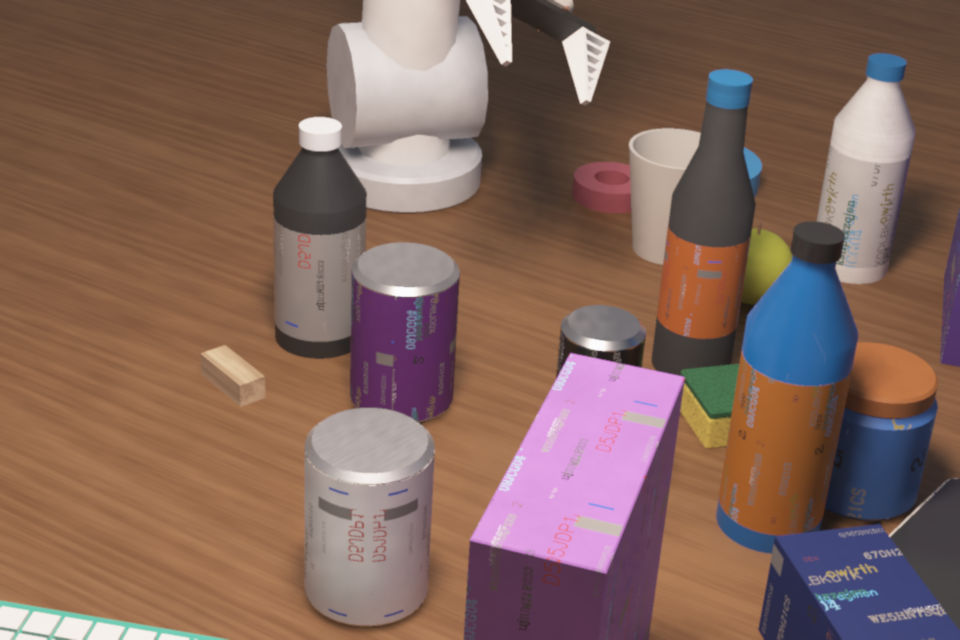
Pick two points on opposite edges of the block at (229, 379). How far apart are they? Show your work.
Physical size: about 2.6 cm
Opposite edges: (221, 390), (244, 361)
Size in pixels = sqrt((244 - 221)^2 + (390 - 361)^2) = 37 px
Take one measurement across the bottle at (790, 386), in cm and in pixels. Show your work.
Physical size: about 6.6 cm
Opposite edges: (737, 378), (846, 396)
Size in pixels = sqrt((846 - 737)^2 + (396 - 378)^2) = 110 px
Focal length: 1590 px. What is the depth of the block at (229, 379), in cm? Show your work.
Distance from the camera = focal length * physical size / size in pixels = 1590 * 2.6 / 37 = 111.7 cm
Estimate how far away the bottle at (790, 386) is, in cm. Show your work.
Distance from the camera = focal length * physical size / size in pixels = 1590 * 6.6 / 110 = 95.4 cm
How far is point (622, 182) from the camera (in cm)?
146.4
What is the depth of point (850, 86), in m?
1.73
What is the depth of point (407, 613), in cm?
93.4
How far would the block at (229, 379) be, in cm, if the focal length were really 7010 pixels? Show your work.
Distance from the camera = focal length * physical size / size in pixels = 7010 * 2.6 / 37 = 492.6 cm
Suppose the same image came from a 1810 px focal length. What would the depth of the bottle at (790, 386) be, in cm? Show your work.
Distance from the camera = focal length * physical size / size in pixels = 1810 * 6.6 / 110 = 108.6 cm
